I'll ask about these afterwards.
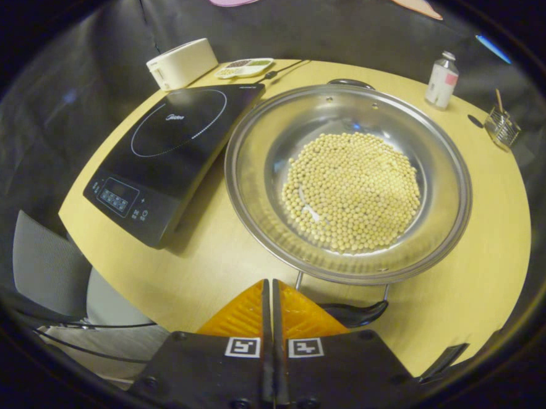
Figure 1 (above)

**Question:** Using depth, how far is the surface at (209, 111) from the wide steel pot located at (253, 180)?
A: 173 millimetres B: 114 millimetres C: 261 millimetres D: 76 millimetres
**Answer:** A

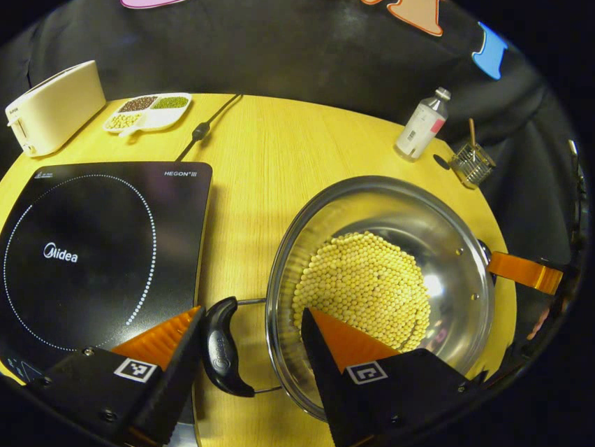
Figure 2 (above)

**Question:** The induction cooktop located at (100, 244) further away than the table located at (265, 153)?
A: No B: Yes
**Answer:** A

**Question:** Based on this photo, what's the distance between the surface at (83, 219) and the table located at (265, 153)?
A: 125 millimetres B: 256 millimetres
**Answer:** B

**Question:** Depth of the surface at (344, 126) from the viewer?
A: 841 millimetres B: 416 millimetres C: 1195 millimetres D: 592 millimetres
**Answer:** B

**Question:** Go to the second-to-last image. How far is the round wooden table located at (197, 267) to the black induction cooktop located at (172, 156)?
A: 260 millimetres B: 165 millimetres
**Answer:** B

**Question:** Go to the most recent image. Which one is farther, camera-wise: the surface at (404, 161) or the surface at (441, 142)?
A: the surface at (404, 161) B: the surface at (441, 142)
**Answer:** B

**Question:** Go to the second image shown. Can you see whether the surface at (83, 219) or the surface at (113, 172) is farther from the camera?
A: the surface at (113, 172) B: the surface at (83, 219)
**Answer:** A

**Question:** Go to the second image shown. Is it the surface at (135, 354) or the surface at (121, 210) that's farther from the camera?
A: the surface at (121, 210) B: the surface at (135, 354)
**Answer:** A

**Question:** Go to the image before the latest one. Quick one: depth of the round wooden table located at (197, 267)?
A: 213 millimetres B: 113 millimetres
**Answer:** A

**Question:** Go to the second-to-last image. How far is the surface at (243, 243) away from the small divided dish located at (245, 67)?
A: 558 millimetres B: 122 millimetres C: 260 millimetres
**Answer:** A

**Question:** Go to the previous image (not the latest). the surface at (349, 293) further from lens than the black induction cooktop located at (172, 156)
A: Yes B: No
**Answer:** B

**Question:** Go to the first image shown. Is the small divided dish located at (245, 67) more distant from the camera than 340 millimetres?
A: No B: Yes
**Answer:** B

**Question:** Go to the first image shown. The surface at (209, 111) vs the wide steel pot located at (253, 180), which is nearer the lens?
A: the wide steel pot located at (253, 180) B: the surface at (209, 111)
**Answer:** A

